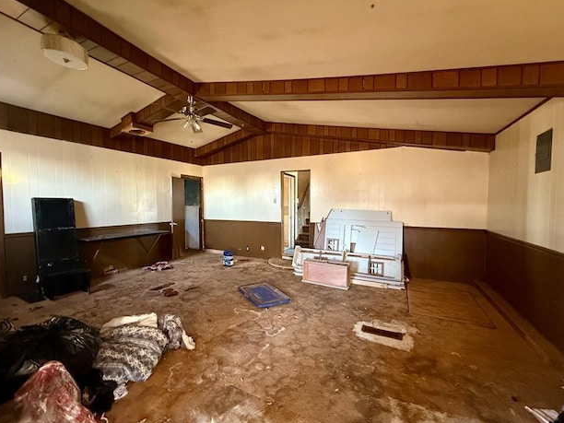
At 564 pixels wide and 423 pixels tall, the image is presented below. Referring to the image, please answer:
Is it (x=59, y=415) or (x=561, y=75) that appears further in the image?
(x=561, y=75)

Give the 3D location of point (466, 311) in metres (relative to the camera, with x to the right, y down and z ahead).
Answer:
(2.43, 1.31, 3.37)

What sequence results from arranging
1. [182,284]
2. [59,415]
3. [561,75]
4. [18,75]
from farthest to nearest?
1. [182,284]
2. [18,75]
3. [561,75]
4. [59,415]

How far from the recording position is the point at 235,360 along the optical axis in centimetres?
233

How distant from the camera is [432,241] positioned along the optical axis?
4737 mm

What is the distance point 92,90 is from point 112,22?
194 cm

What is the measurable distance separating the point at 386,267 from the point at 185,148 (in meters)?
5.60

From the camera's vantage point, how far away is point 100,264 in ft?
16.3

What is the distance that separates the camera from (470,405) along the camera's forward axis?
1.82m

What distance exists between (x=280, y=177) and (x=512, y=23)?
15.7 ft

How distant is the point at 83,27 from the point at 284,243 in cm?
527

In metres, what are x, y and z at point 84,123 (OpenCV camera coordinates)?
(-3.57, -1.58, 4.70)

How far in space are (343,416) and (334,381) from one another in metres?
0.33

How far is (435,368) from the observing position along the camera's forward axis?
7.28 ft

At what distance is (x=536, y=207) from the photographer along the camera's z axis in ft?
9.06

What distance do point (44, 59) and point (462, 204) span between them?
6.19 m

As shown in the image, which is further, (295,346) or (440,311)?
(440,311)

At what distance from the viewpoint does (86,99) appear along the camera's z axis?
3.94 metres

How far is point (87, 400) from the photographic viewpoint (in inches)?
71.0

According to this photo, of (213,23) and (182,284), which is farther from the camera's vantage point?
(182,284)

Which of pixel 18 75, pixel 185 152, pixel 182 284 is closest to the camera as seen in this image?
pixel 18 75

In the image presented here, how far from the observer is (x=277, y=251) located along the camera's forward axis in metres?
6.33

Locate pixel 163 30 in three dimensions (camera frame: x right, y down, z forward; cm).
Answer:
(-103, -157, 225)
